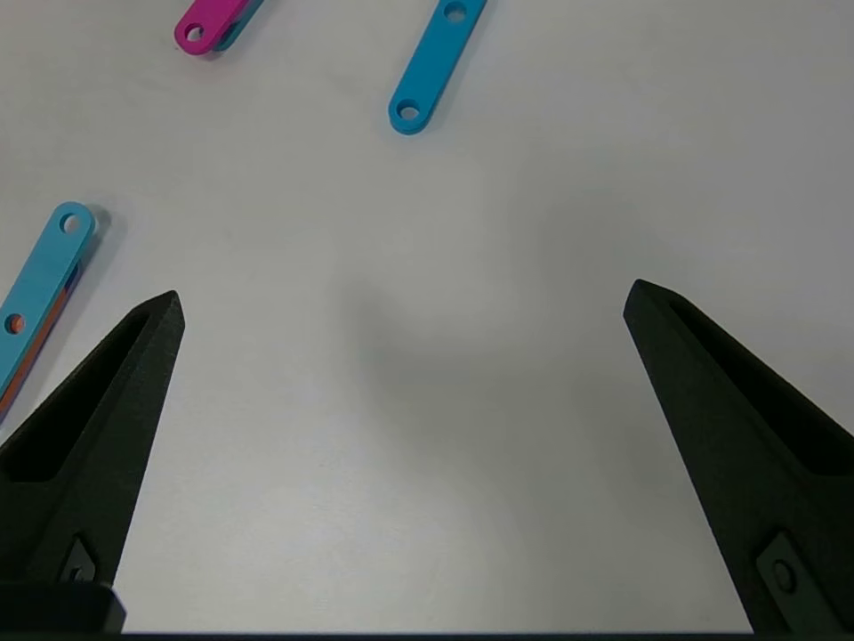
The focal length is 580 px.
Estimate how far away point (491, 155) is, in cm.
24.8
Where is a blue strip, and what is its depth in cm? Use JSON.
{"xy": [416, 74], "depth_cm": 24.9}
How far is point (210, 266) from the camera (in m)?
0.26
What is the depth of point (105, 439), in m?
0.09
